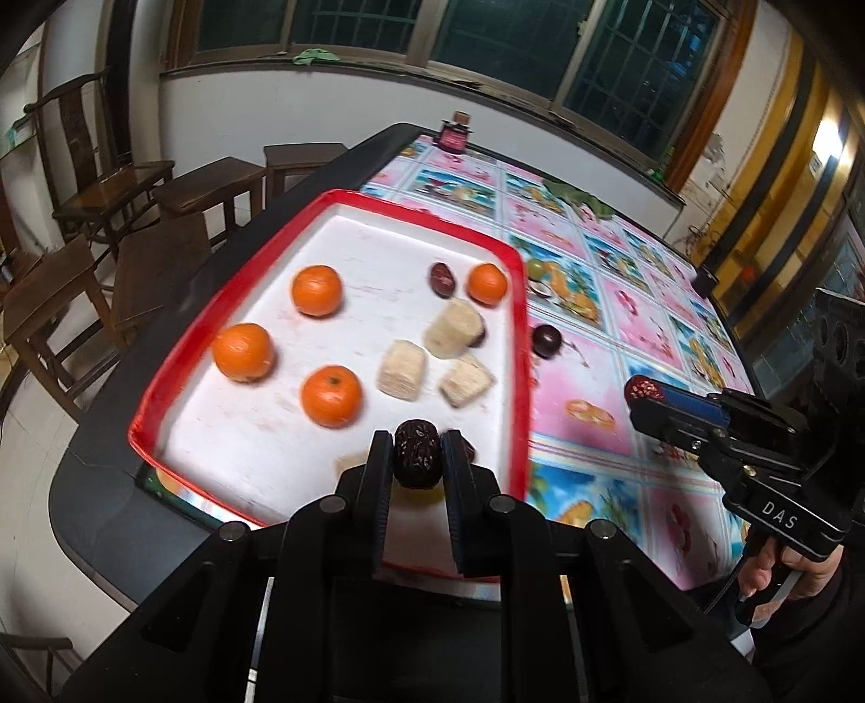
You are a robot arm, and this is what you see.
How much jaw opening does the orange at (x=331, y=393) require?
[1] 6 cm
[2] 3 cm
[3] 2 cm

[2]

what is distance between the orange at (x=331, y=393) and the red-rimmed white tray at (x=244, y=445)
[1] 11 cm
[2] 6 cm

[2]

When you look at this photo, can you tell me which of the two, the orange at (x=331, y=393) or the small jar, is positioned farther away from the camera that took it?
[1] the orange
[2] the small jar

[2]

